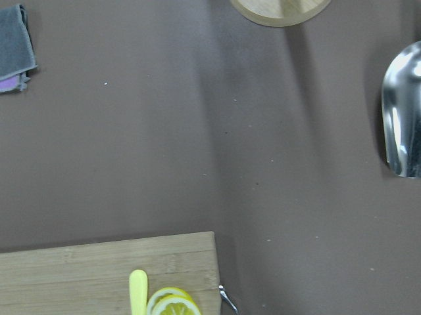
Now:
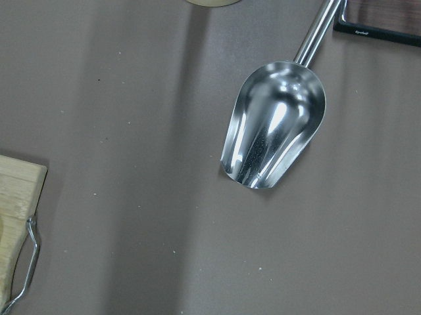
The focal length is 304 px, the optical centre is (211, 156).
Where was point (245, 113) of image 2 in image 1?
[393, 105]
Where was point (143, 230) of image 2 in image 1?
[331, 259]
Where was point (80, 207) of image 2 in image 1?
[260, 258]
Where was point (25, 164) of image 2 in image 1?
[196, 235]
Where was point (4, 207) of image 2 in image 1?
[194, 283]
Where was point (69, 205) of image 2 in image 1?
[248, 259]
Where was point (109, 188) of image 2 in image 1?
[280, 229]
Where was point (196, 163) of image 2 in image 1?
[355, 174]
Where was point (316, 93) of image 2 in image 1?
out of view
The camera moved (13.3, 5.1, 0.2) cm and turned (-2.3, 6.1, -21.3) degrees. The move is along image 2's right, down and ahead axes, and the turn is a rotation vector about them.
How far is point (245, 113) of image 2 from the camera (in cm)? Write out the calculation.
In image 1: (393, 105)
Lens distortion: small
Corrected for the turn = (393, 105) rotated by (2.3, -6.1, 21.3) degrees = (360, 156)
Disparity in x = 360 − 245 = 115 px
Pixels from centre = 360 − 211 = 149 px
Depth = (focal length × move right − pixels from centre × move ahead) / disparity = (304 × 13.3 − 149 × 0.2) / 115 = (4043.2 − 29.8) / 115 = 4013.4 / 115 = 34.9 cm
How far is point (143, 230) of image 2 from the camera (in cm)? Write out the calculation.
In image 1: (331, 259)
Lens distortion: small
Corrected for the turn = (331, 259) rotated by (2.3, -6.1, 21.3) degrees = (253, 272)
Disparity in x = 253 − 143 = 110 px
Pixels from centre = 253 − 211 = 42 px
Depth = (focal length × move right − pixels from centre × move ahead) / disparity = (304 × 13.3 − 42 × 0.2) / 110 = (4043.2 − 8.4) / 110 = 4034.8 / 110 = 36.7 cm
